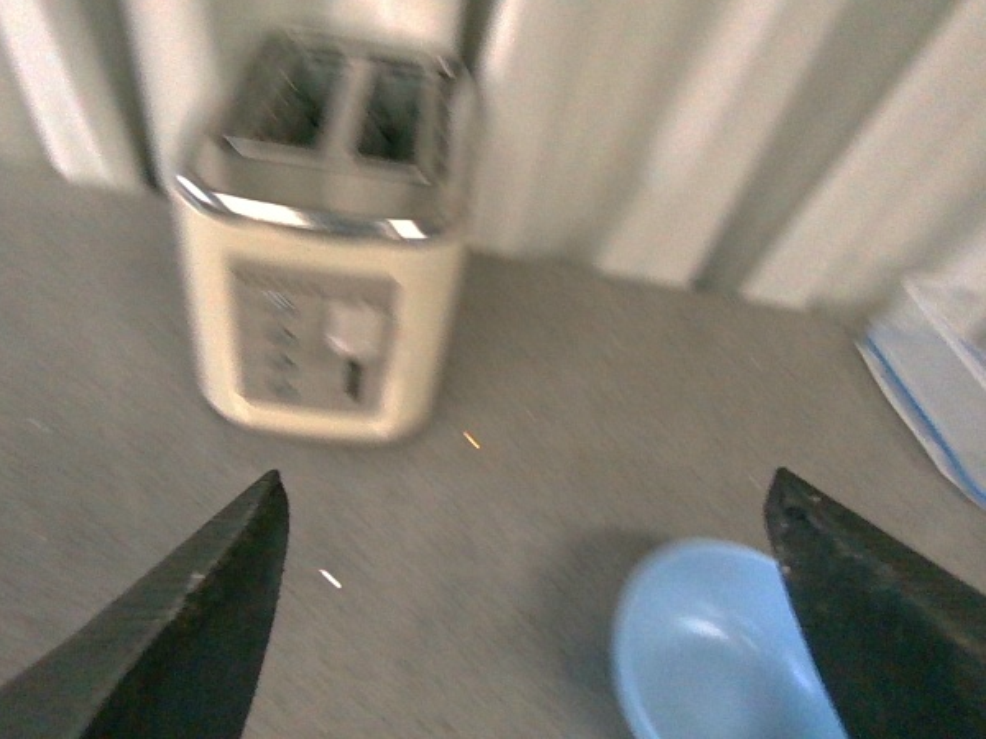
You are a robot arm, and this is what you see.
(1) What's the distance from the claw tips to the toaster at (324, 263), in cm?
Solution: Approximately 28.2 cm.
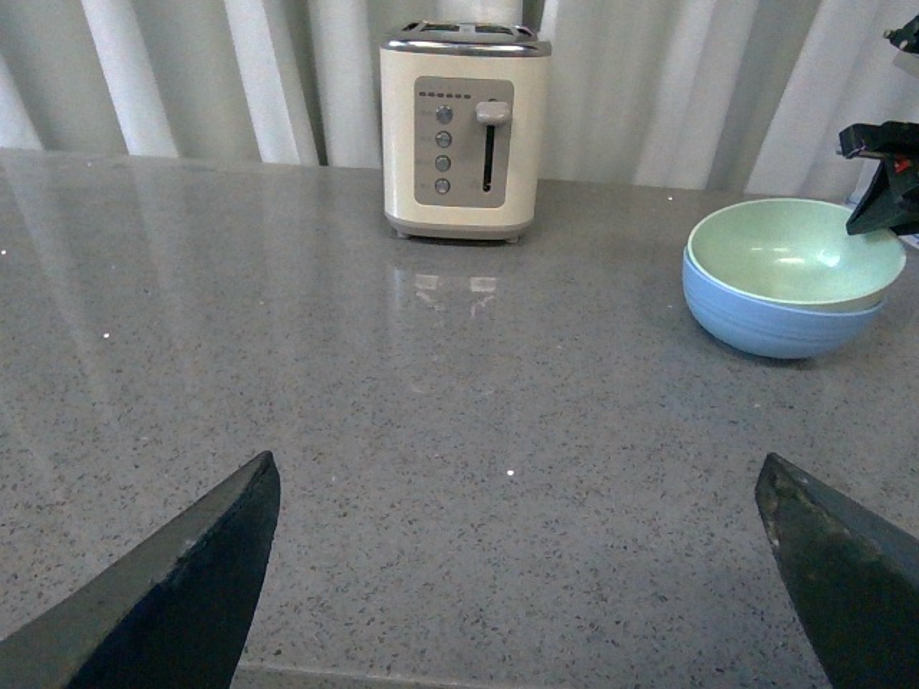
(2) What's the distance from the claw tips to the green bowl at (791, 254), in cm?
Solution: Approximately 44.8 cm.
